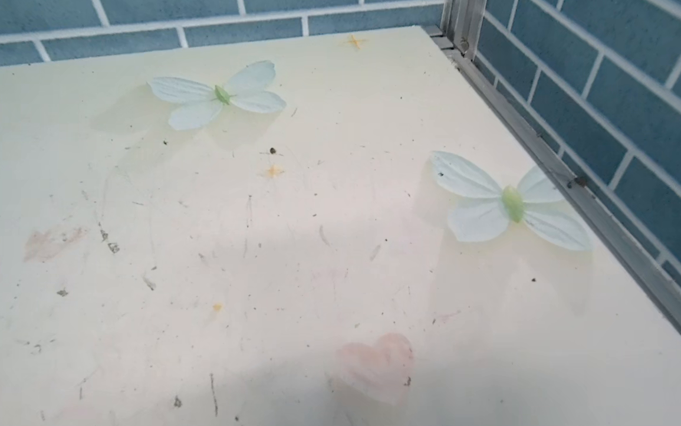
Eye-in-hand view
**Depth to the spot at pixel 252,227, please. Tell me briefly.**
The spot at pixel 252,227 sits 246 mm from the camera.

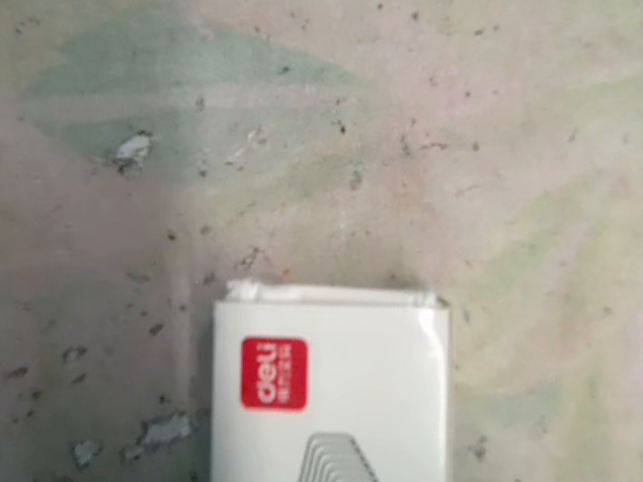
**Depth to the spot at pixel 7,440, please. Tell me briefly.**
The spot at pixel 7,440 sits 105 mm from the camera.

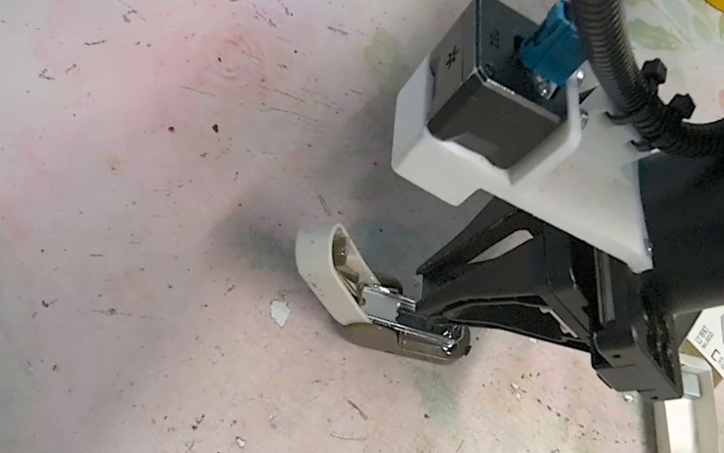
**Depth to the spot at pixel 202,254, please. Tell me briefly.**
The spot at pixel 202,254 sits 311 mm from the camera.

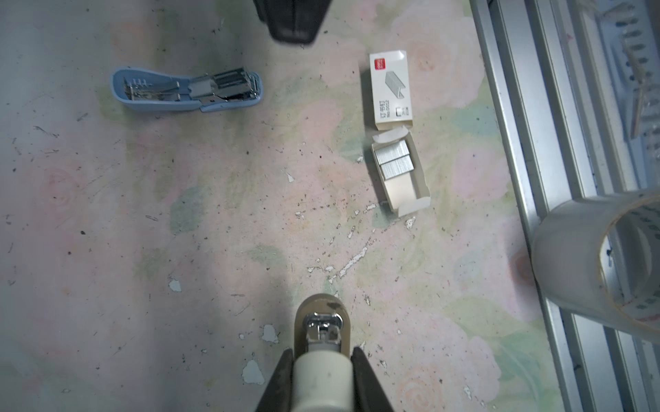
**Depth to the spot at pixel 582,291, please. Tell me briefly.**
The spot at pixel 582,291 sits 155 mm from the camera.

